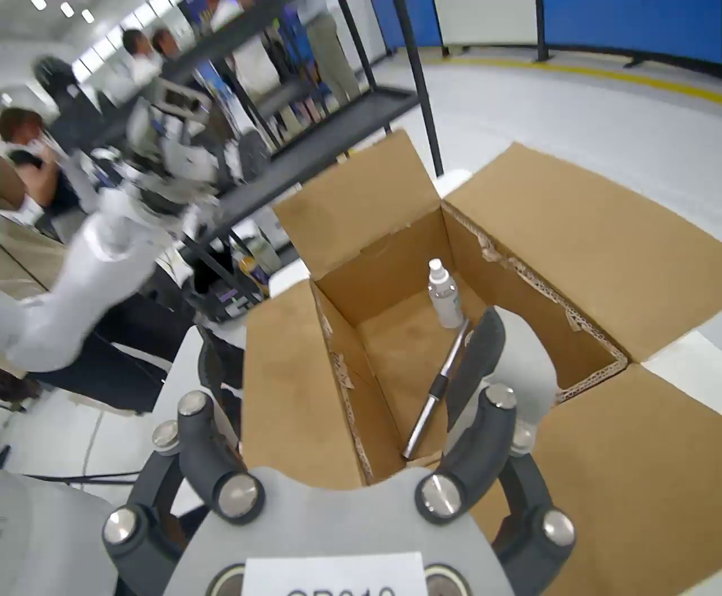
Say whether the surface at 215,399 is located less than 5.8 cm from the camera that shot this.
[A] No [B] Yes
[A]
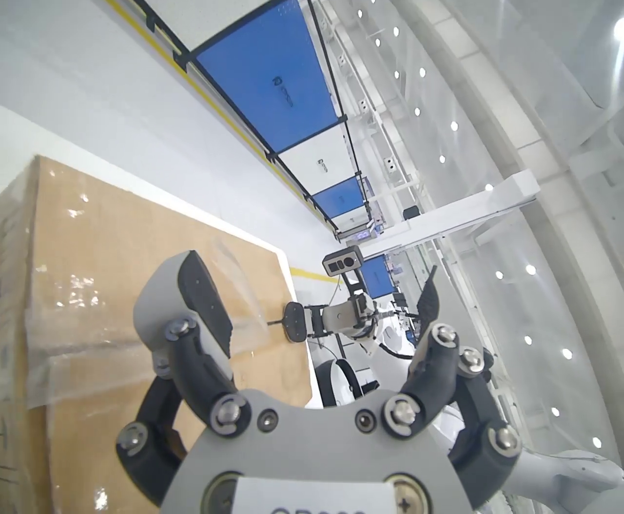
Say whether the cardboard at 241,287 is located less than 58 cm from the camera that shot this.
[A] Yes [B] No
[A]
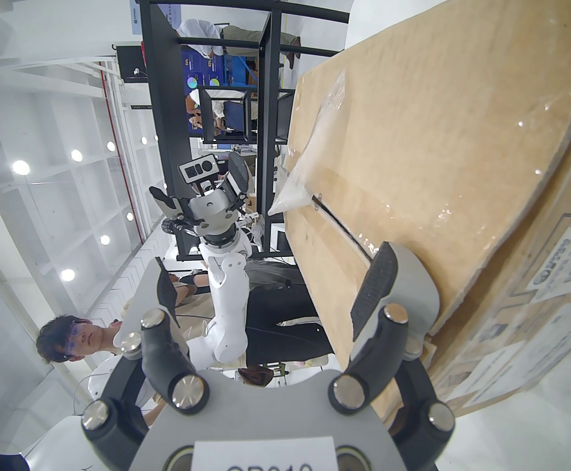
Say whether the surface at 357,373 is located less than 15 cm from the camera that shot this.
[A] Yes [B] No
[A]
